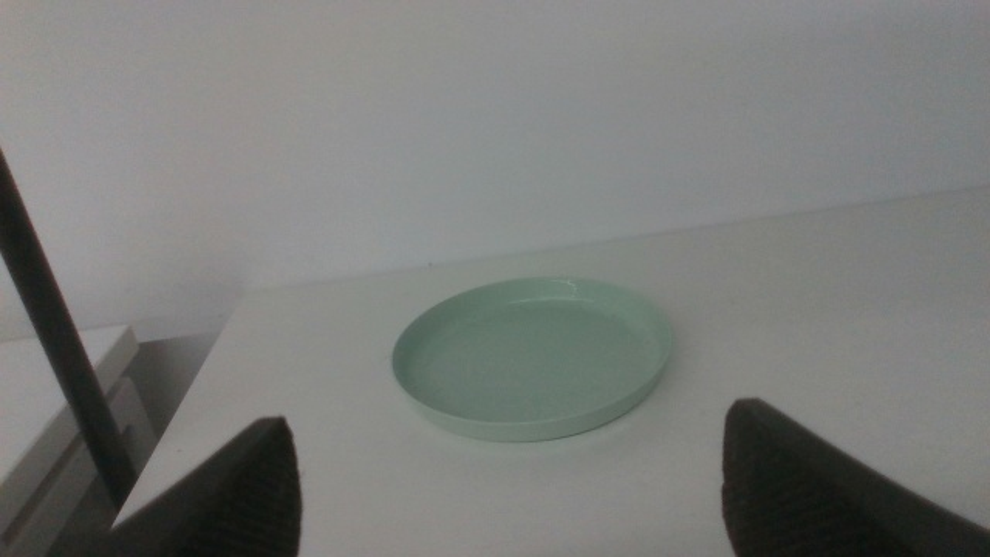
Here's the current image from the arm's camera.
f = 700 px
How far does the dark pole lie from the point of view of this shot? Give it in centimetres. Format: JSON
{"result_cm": 37.0}
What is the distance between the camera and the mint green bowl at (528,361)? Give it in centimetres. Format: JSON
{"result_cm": 46.3}
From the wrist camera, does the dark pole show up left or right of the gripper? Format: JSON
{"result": "left"}
